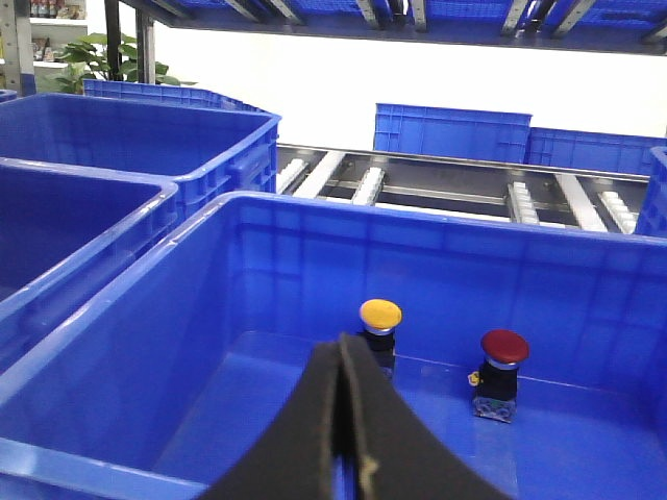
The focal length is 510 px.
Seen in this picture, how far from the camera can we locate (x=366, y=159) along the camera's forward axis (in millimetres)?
1060

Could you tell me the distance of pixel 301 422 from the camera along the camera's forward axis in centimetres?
8.0

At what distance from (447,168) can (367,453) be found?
1.006m

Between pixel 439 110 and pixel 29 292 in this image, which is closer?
pixel 29 292

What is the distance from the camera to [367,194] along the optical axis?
3.137 ft

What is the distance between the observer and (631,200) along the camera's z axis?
0.969 m

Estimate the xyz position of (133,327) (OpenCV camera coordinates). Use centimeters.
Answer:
(-13.1, 5.7, 33.1)

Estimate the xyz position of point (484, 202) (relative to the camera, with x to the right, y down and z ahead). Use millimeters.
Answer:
(295, -74, 1030)

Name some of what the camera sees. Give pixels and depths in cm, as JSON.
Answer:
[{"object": "yellow button", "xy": [380, 326], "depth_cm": 43.2}, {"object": "roller conveyor", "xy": [448, 188], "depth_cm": 105.5}, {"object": "red button", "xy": [500, 369], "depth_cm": 40.8}]

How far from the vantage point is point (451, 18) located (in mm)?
1785

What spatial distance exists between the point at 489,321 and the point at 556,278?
0.069 metres

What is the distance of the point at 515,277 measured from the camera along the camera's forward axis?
0.439 metres

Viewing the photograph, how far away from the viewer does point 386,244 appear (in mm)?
453

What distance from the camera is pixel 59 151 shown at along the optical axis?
0.844 metres

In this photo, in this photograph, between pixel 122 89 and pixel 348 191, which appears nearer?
pixel 348 191

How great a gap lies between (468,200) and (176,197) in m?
0.691

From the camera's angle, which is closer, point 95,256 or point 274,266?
point 95,256

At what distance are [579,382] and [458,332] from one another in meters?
0.117
